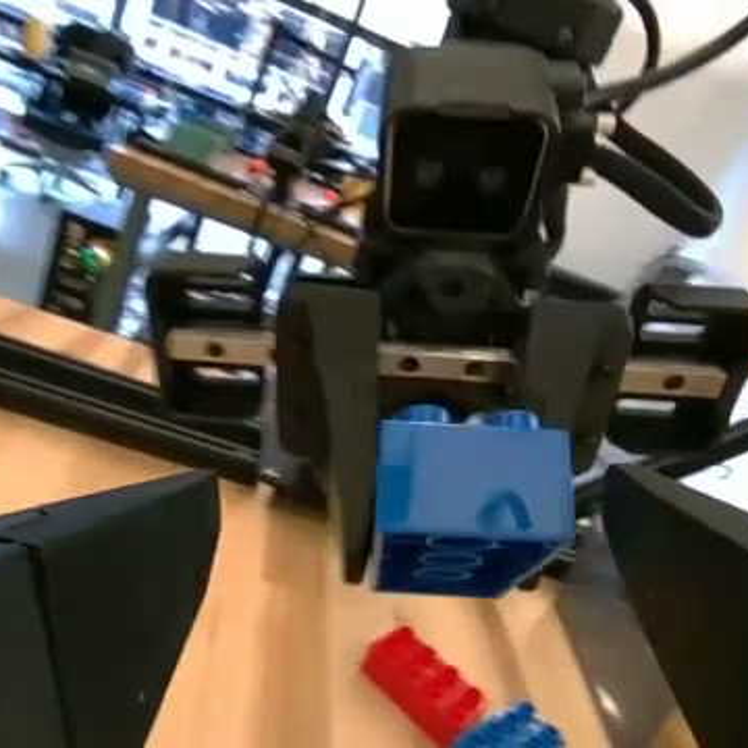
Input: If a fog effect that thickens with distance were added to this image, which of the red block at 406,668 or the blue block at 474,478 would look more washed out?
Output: The red block.
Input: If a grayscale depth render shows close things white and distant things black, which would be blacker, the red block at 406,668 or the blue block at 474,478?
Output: The red block.
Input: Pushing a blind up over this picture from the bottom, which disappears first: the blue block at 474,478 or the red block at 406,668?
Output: The red block.
